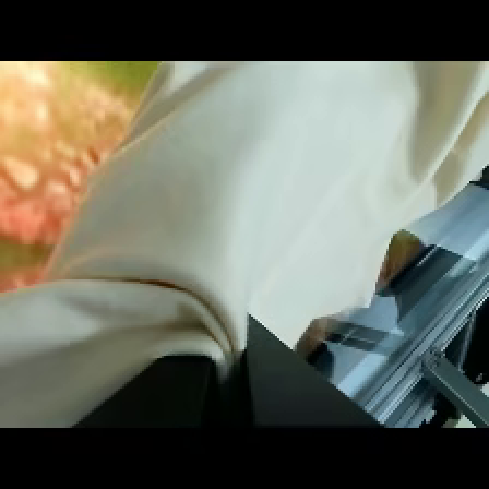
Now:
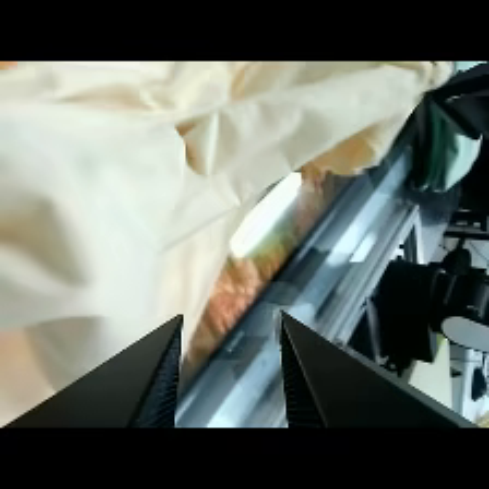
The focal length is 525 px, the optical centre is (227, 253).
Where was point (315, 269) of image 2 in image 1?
[439, 273]
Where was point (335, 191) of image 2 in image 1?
[480, 190]
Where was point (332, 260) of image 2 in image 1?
[457, 267]
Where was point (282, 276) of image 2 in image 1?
[407, 274]
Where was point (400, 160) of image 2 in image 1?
out of view
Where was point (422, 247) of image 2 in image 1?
out of view
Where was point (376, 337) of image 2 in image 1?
[466, 351]
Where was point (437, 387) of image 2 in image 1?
out of view
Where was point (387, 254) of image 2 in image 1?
out of view
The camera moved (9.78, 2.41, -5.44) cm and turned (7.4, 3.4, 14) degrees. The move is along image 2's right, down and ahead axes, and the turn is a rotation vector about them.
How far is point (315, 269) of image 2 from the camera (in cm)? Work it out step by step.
Same point in image 1: (439, 273)
Lens distortion: small
Without the rotation = (439, 273) rotated by (-7.4, -3.4, -14) degrees = (412, 292)
Disparity in x = 412 − 315 = 97 px
Pixels from centre = 412 − 227 = 185 px
Depth = (focal length × move right − pixels from centre × move ahead) / disparity = (525 × 9.78 − 185 × (-5.44)) / 97 = (5134.5 − (-1006.4)) / 97 = 6140.9 / 97 = 63.3 cm
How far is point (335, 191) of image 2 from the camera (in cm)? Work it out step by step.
Same point in image 1: (480, 190)
Lens distortion: small
Without the rotation = (480, 190) rotated by (-7.4, -3.4, -14) degrees = (426, 205)
Disparity in x = 426 − 335 = 91 px
Pixels from centre = 426 − 227 = 199 px
Depth = (focal length × move right − pixels from centre × move ahead) / disparity = (525 × 9.78 − 199 × (-5.44)) / 91 = (5134.5 − (-1082.56)) / 91 = 6217.06 / 91 = 68.3 cm
